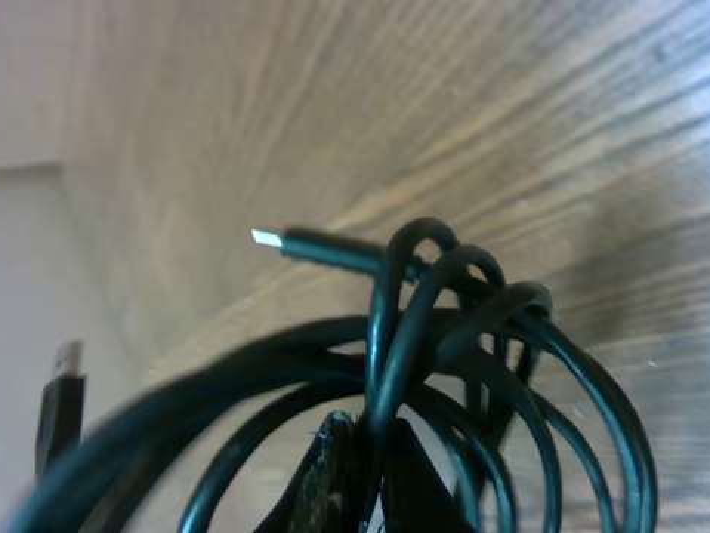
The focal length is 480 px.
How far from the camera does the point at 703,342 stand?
0.504ft

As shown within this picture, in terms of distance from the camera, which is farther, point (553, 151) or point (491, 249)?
point (491, 249)

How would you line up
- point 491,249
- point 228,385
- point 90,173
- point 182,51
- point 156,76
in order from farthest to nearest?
1. point 90,173
2. point 156,76
3. point 182,51
4. point 491,249
5. point 228,385

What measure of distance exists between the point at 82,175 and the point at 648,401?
0.80 metres

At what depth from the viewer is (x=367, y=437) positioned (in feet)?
0.27

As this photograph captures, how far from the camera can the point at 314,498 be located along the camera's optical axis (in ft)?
0.20

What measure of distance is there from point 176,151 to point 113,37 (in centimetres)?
15.2

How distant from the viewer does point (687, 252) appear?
15.0cm

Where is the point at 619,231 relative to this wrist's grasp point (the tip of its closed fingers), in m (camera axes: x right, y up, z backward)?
(0.089, 0.047, -0.070)

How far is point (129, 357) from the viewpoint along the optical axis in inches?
33.51

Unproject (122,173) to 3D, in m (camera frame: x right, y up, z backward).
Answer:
(-0.281, 0.112, -0.595)

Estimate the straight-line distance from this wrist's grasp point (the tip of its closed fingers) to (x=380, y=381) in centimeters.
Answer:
1.3

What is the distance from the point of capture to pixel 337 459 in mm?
73

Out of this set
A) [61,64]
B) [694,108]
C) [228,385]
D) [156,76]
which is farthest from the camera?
[61,64]

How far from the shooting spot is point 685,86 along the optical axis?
0.14m

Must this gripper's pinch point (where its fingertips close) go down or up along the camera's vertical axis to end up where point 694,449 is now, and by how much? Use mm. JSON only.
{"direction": "down", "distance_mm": 32}

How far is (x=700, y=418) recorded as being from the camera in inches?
6.33

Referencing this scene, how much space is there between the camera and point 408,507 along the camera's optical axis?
6.0 centimetres

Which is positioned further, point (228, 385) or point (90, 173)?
point (90, 173)

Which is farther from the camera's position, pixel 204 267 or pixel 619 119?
pixel 204 267

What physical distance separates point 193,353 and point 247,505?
0.20 meters

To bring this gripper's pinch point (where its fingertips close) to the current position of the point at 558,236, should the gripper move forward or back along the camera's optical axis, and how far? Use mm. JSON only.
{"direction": "forward", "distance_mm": 88}

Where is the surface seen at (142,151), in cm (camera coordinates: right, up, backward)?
(-22.1, 12.0, -51.2)

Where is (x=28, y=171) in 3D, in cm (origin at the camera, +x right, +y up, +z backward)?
(-54.1, 15.9, -82.3)

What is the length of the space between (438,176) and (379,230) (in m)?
0.05

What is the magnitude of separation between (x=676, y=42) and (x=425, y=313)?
11.9 centimetres

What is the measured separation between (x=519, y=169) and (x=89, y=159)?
26.62 inches
